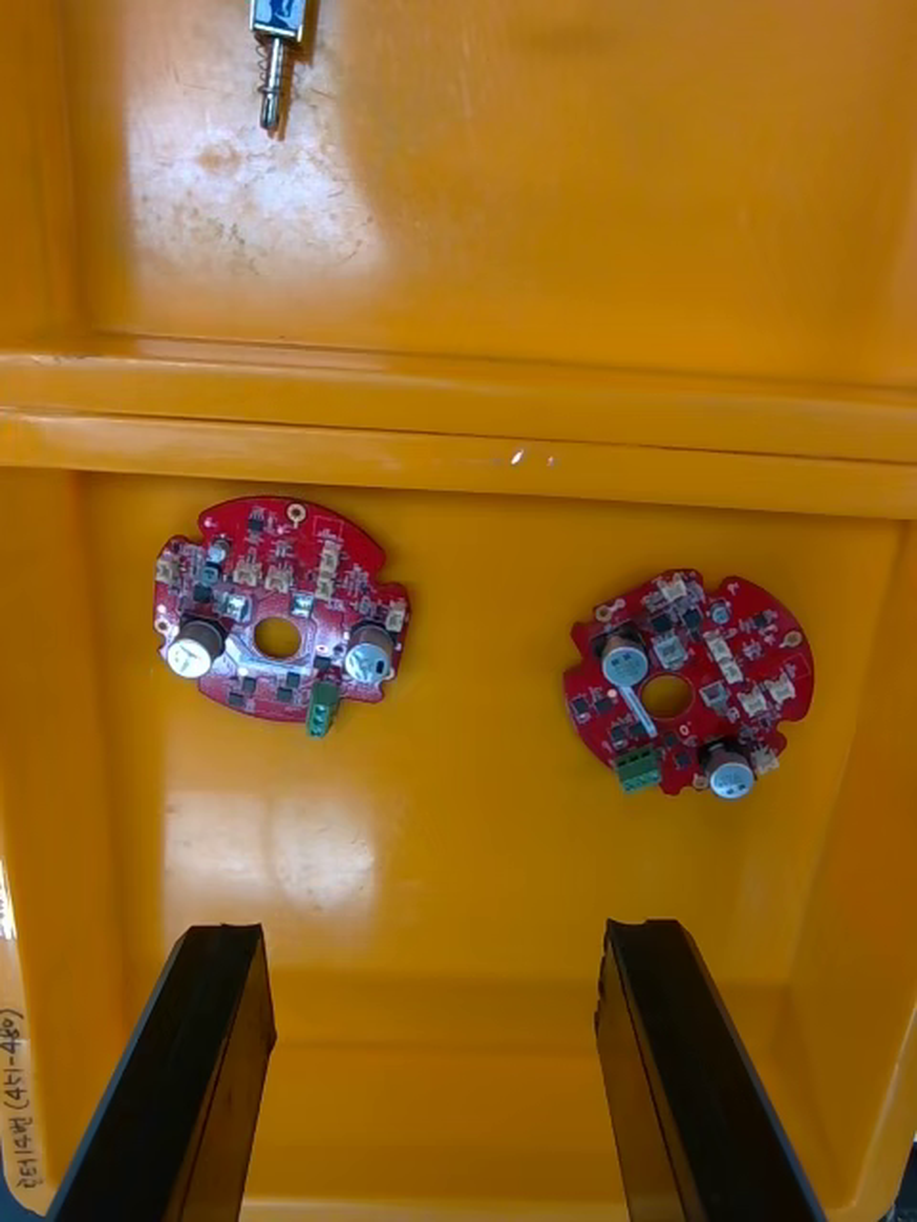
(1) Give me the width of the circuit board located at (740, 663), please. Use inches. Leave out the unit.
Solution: 3.6
